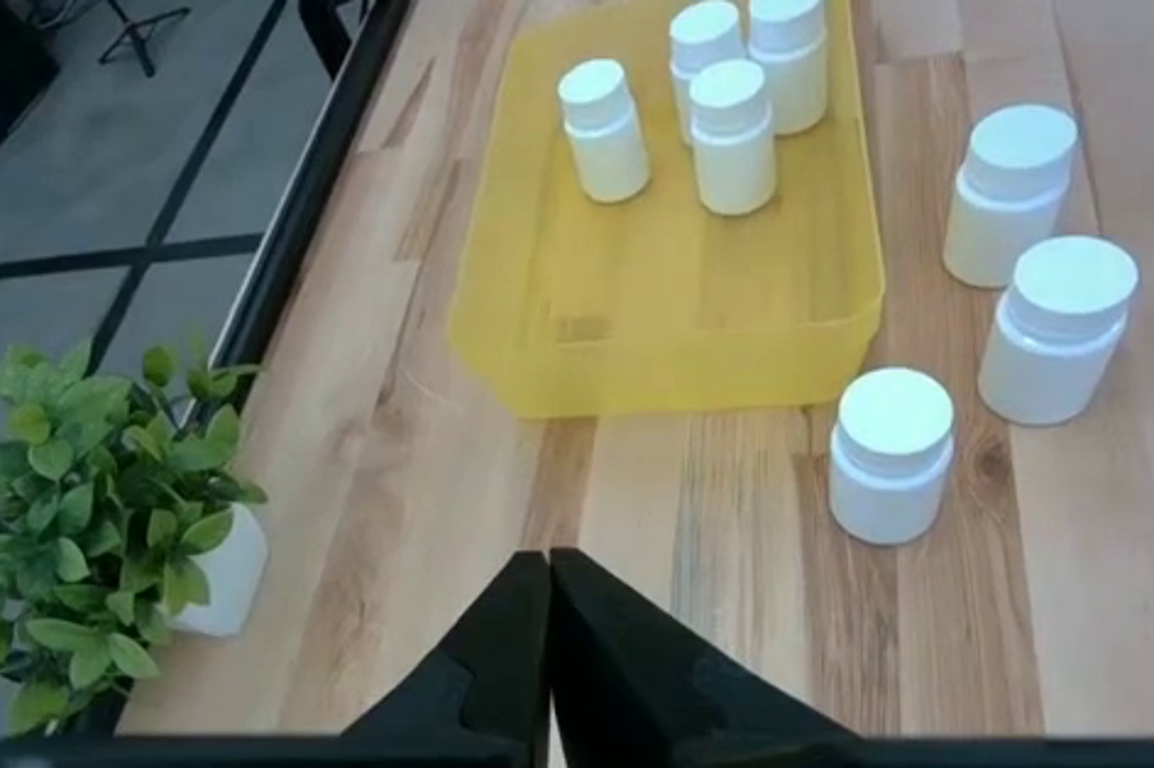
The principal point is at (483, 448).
What is the 3D position of the small plant relative to the camera, given as x, y, z in centimetres with axes x right, y down, z forward?

(-15.2, 1.6, 32.2)

where is the bottle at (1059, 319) relative to the camera? answer as x, y, z in centimetres, using x right, y down, z forward.

(19.9, -4.4, 27.1)

